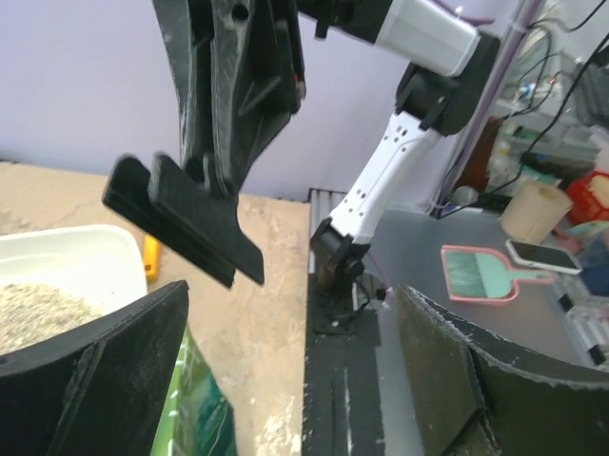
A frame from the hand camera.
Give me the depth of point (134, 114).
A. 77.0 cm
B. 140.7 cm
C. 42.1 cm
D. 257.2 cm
A. 77.0 cm
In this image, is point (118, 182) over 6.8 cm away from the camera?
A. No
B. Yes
B. Yes
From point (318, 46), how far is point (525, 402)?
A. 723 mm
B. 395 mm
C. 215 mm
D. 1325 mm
A. 723 mm
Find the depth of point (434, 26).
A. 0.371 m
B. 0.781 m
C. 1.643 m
A. 0.371 m
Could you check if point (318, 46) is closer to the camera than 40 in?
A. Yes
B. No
A. Yes
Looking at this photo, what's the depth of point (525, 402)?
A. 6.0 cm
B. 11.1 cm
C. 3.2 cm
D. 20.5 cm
A. 6.0 cm
